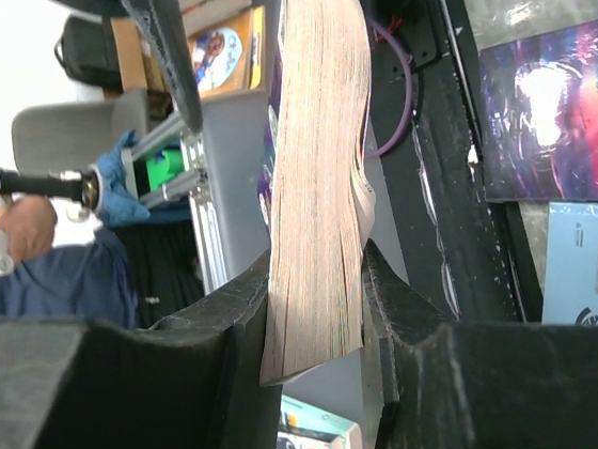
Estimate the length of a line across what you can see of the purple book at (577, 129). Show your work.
Real size ≈ 14.9 cm
Endpoints: (576, 26), (579, 200)
Size in pixels = √((579 − 576)² + (200 − 26)²) = 174 px
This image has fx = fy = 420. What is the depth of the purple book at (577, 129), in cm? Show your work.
Depth = focal length × real size / size in pixels = 420 × 14.9 / 174 = 36.0 cm
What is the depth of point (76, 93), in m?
2.011
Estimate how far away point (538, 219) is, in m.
0.404
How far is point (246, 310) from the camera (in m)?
0.083
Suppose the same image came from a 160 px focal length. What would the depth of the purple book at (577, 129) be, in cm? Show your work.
Depth = focal length × real size / size in pixels = 160 × 14.9 / 174 = 13.7 cm
